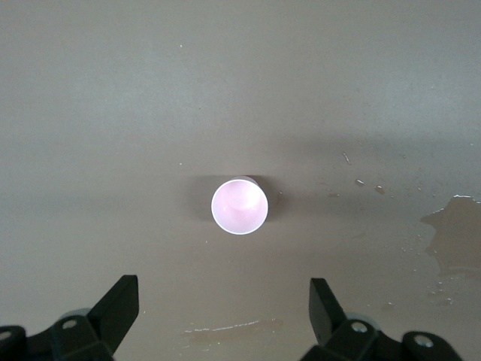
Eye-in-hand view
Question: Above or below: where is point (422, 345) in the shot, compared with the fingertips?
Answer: below

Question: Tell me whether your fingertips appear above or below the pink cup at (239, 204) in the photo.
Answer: below

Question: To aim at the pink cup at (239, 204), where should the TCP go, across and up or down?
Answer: right by 0.4 centimeters, up by 0.1 centimeters

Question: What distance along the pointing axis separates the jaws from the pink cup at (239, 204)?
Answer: 30.9 centimeters

